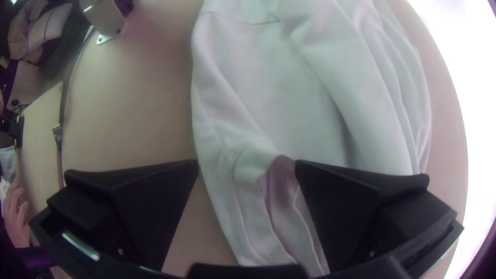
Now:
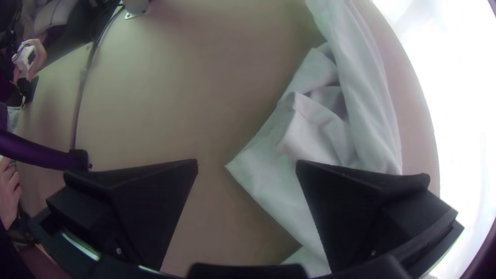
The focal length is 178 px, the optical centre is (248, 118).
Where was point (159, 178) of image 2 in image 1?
on the gripper
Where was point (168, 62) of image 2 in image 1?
[156, 124]
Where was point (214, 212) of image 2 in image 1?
out of view
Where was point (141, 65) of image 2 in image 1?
[120, 128]
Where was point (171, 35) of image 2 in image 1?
[156, 71]
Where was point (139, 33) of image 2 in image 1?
[113, 68]
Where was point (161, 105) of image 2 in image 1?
hidden
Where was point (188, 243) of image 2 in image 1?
out of view
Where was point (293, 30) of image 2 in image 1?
hidden
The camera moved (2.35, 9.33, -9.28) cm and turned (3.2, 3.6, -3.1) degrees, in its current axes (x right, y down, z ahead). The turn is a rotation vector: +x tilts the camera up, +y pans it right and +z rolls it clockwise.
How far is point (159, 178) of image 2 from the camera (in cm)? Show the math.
Match in image 1: it moves with the camera, so can't triangulate
Depth by eye ~ 6.8 cm
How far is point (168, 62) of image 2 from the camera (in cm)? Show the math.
Match in image 1: (156, 124)
Lens distortion: too large to triangulate
Depth by eye ~ 23.8 cm
